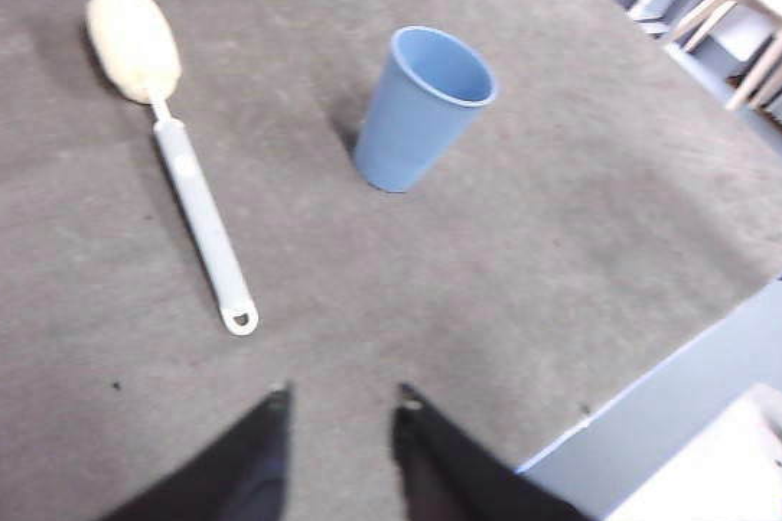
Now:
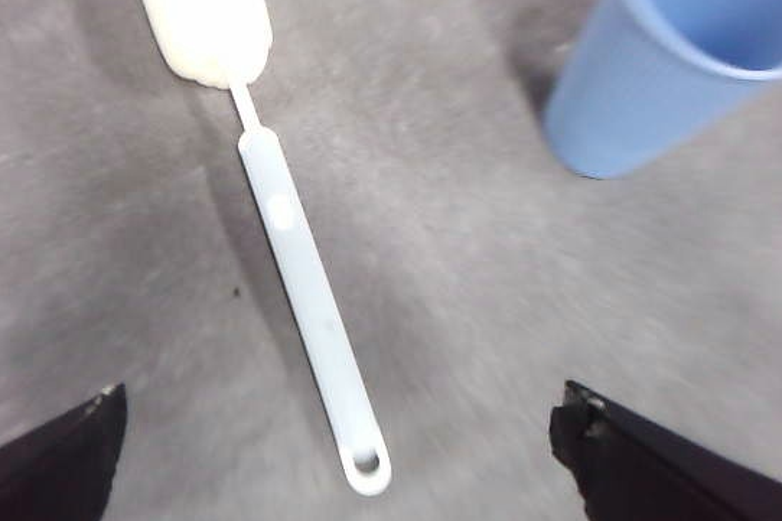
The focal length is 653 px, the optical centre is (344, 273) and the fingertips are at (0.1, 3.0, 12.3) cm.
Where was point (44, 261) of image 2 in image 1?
[7, 179]
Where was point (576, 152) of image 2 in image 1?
[373, 170]
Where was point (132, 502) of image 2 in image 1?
[72, 325]
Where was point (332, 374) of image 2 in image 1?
[218, 262]
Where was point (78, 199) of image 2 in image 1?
[34, 148]
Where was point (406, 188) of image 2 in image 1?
[265, 177]
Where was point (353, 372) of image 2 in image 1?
[233, 262]
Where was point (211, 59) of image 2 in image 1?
[140, 75]
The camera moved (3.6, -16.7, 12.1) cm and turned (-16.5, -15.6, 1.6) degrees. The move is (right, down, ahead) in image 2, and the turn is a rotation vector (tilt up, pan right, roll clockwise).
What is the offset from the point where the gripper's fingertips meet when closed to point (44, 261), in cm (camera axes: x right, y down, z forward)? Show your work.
In image 1: (7, 179)
Lens distortion: small
Without the rotation = (7, 179) rotated by (16.5, 15.6, -1.6) degrees = (187, -1)
Parallax in y = -1 - 261 = -262 px
Pixels from centre = -1 - 273 = -274 px
Depth = (focal length * move down - pixels from centre * move ahead) / parallax = (653 * (-16.7) - (-274) * 12.1) / (-262) = (-10905.1 - (-3315.4)) / (-262) = -7589.7 / (-262) = 29.0 cm
Right of the camera = (x - centre x) * depth / focal length = (44 - 344) * 29.0 / 653 = -13.3 cm
Down from the camera = (y - centre y) * depth / focal length = (261 - 273) * 29.0 / 653 = -0.5 cm
From the fingertips = (right, down, depth) - fingertips = (-13.3, -0.5, 29.0) - (0.1, 3.0, 12.3) = (-13.4, -3.5, 16.7) cm
Would closing now pinch that exact spot? no
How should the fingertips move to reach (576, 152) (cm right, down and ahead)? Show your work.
In image 1: (373, 170)
Lens distortion: small
Without the rotation = (373, 170) rotated by (16.5, 15.6, -1.6) degrees = (565, -55)
Parallax in y = -55 - 152 = -207 px
Pixels from centre = -55 - 273 = -328 px
Depth = (focal length * move down - pixels from centre * move ahead) / parallax = (653 * (-16.7) - (-328) * 12.1) / (-207) = (-10905.1 - (-3968.8)) / (-207) = -6936.3 / (-207) = 33.5 cm
Right of the camera = (x - centre x) * depth / focal length = (576 - 344) * 33.5 / 653 = 11.9 cm
Down from the camera = (y - centre y) * depth / focal length = (152 - 273) * 33.5 / 653 = -6.2 cm
From the fingertips = (right, down, depth) - fingertips = (11.9, -6.2, 33.5) - (0.1, 3.0, 12.3) = (11.8, -9.2, 21.2) cm
Would closing now pinch that exact spot? no
